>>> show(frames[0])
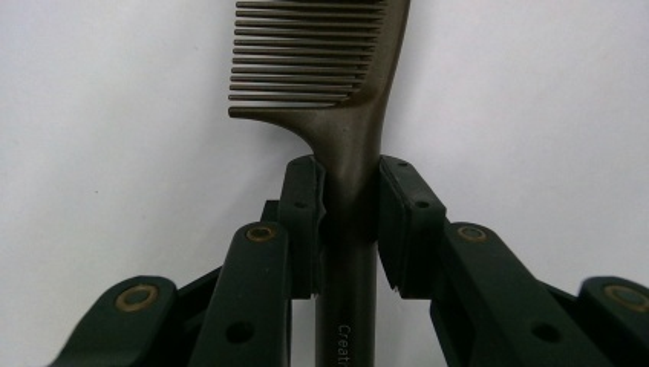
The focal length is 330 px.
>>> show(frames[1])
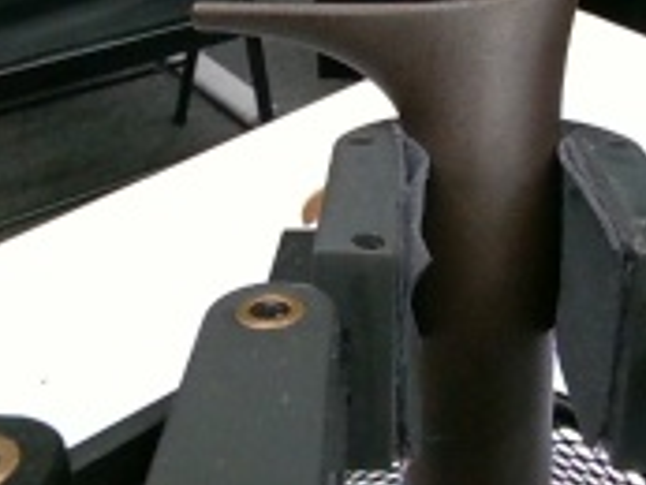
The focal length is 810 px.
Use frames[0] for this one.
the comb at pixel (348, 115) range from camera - 9.6cm
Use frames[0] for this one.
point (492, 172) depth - 11.9cm
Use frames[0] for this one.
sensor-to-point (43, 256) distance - 11.6cm
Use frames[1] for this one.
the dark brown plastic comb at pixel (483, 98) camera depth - 9.6cm
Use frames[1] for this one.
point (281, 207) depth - 35.3cm
